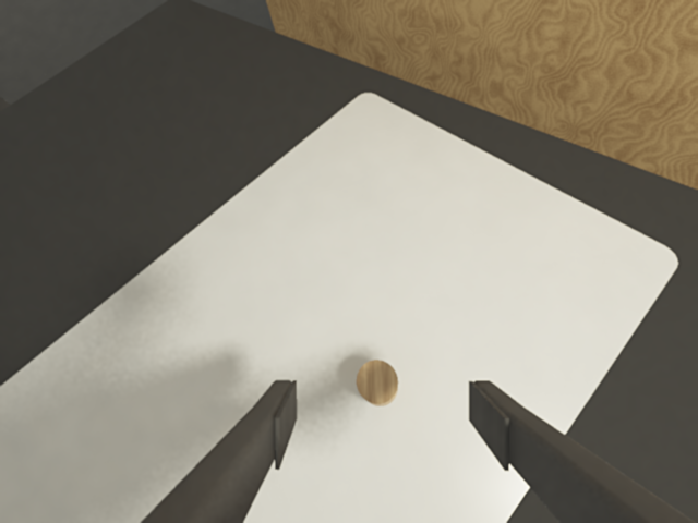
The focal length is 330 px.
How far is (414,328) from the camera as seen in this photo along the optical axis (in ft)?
0.886

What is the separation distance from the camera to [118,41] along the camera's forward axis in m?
0.546

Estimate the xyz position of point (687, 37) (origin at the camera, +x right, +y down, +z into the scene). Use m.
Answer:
(0.381, -0.252, 0.367)

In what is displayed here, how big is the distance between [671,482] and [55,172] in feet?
2.202

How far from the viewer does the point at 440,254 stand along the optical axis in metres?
0.297

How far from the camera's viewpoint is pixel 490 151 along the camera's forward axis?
13.55 inches

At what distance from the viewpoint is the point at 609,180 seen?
0.311 metres

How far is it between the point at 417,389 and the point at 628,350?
6.34 inches

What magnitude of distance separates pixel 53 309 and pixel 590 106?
0.726 m

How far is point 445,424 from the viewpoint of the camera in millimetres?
237

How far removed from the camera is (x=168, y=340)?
294 millimetres

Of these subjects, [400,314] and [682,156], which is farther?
[682,156]

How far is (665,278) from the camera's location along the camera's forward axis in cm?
26.2

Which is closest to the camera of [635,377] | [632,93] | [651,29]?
[635,377]

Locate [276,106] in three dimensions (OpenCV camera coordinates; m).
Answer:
(-0.094, -0.201, 0.421)

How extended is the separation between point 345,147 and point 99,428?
1.143 feet

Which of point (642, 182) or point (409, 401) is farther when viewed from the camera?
point (642, 182)
